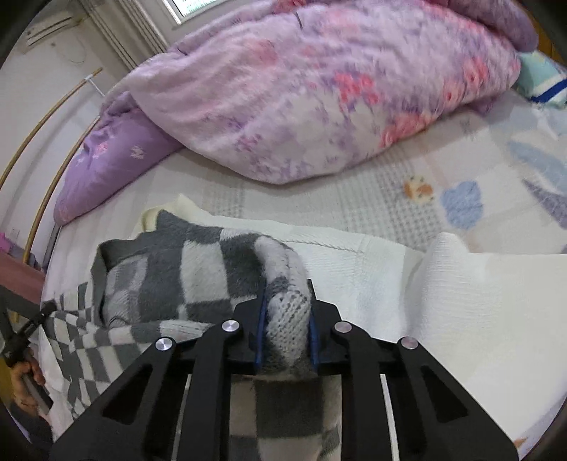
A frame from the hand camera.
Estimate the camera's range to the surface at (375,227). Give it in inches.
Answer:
Approx. 7.9 in.
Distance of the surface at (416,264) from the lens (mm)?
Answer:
Approx. 158 mm.
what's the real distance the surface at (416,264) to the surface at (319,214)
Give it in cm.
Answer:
Approx. 11.2 cm.
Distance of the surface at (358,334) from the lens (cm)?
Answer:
Approx. 7.2 cm.
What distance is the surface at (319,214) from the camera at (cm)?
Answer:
Approx. 22.9 cm.
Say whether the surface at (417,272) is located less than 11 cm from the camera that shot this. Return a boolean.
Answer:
False
